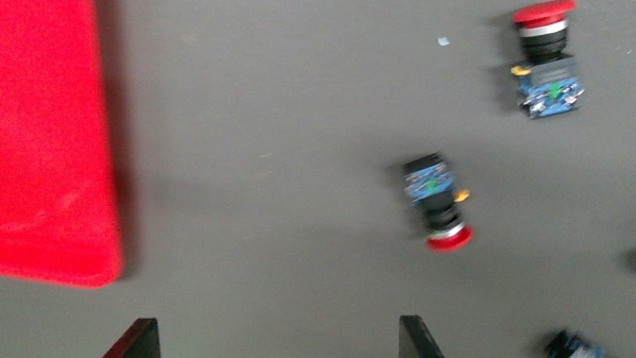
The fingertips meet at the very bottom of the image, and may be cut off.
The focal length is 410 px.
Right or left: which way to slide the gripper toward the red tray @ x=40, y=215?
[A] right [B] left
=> [B] left
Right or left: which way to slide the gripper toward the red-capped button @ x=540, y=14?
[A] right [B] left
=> [A] right
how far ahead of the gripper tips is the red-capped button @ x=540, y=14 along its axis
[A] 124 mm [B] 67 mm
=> [A] 124 mm
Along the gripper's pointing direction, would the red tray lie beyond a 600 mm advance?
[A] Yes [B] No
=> [B] No
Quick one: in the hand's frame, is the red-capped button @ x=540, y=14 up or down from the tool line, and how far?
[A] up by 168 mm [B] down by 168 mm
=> [A] up by 168 mm
